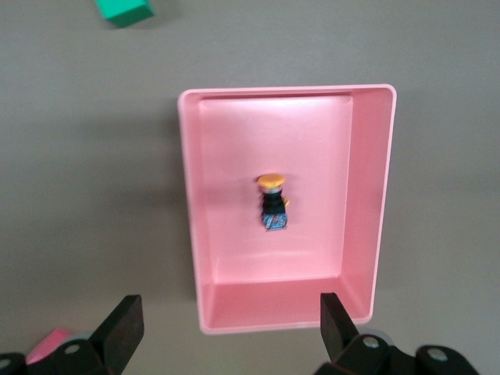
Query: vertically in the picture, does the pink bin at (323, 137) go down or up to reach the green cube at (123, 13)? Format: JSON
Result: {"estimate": "up"}
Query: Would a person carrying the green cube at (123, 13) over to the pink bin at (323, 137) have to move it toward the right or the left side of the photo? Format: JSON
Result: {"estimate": "right"}
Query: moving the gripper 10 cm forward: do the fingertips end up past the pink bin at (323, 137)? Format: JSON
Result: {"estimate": false}
